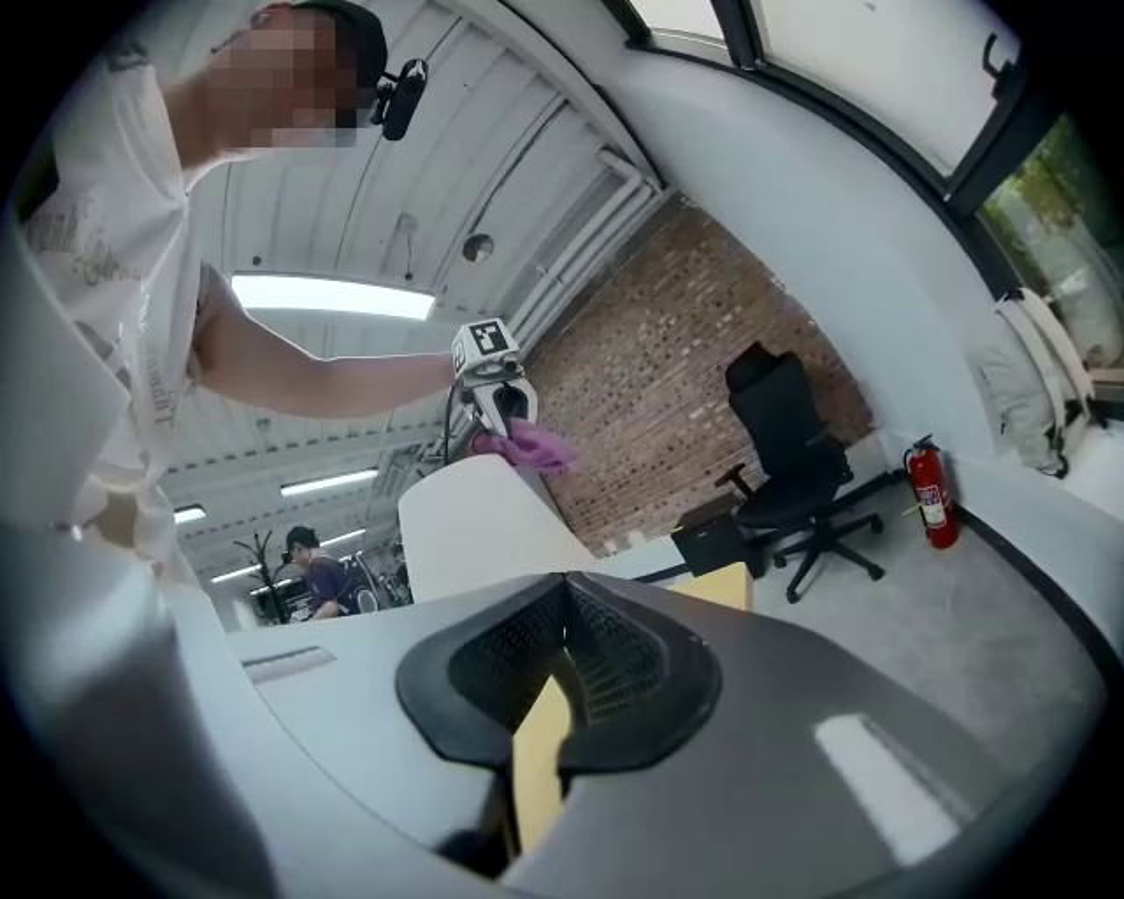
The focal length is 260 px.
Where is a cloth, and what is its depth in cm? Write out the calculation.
Pixel: (533, 448)
Edge pixels: (487, 431), (571, 462)
Apparent size = sqrt((571 - 487)^2 + (462 - 431)^2) = 90 px
Physical size ≈ 13.0 cm
Depth = focal length * physical size / apparent size = 260 * 13.0 / 90 = 37.6 cm
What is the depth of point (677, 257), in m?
1.665
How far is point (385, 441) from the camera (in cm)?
298.8
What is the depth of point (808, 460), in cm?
109.9
